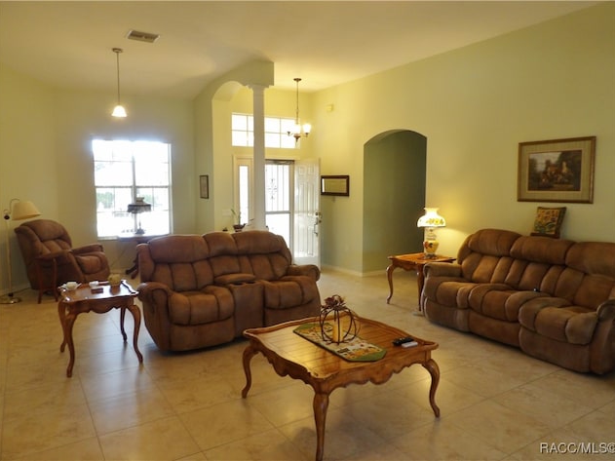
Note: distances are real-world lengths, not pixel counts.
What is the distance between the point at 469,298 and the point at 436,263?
2.25 ft

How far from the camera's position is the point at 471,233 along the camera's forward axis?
5.67 m

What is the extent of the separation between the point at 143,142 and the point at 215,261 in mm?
4130

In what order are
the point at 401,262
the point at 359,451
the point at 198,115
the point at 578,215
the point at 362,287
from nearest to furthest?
1. the point at 359,451
2. the point at 578,215
3. the point at 401,262
4. the point at 362,287
5. the point at 198,115

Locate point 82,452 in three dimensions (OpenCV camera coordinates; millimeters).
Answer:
(-1288, 1271, 2599)

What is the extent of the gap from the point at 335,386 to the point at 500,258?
3098mm

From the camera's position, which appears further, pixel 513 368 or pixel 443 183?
pixel 443 183

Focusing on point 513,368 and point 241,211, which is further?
point 241,211

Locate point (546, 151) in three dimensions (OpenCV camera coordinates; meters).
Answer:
(2.52, -0.83, 4.79)

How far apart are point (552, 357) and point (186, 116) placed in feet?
22.6

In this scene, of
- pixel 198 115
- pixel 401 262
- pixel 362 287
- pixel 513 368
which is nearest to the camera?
pixel 513 368

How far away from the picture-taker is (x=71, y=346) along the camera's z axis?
11.9 ft

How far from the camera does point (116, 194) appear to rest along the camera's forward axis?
7843 millimetres

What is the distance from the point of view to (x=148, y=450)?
2.61 metres

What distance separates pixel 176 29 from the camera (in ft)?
15.7

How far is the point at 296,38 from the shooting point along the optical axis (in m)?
5.11

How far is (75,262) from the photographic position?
237 inches

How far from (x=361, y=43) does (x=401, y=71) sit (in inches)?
52.6

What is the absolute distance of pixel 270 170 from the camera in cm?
797

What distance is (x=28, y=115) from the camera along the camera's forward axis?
6.62m

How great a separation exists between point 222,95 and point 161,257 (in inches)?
143

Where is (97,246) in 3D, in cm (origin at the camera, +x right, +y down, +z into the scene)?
(-311, 23, 674)

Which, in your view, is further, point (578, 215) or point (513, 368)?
point (578, 215)
